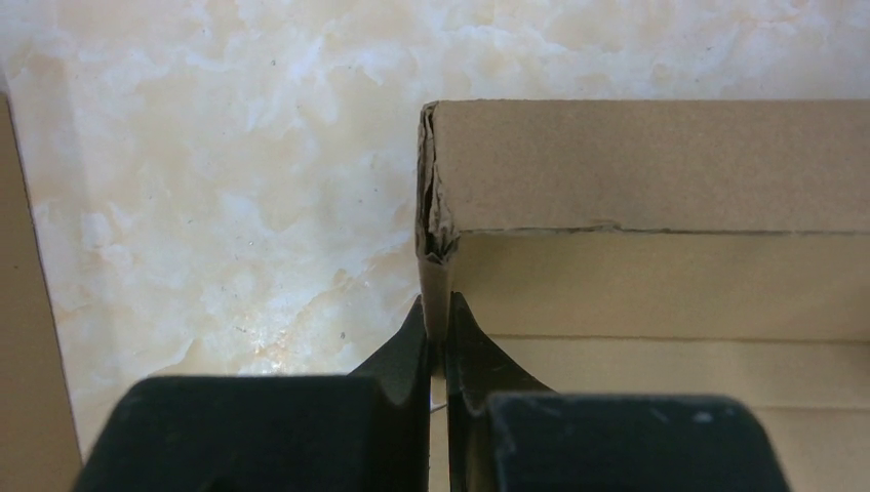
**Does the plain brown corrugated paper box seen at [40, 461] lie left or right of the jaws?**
To reach the plain brown corrugated paper box seen at [40, 461], the hand has to go left.

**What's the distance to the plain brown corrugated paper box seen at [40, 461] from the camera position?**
From where the picture was taken, the plain brown corrugated paper box seen at [40, 461] is about 175 mm away.

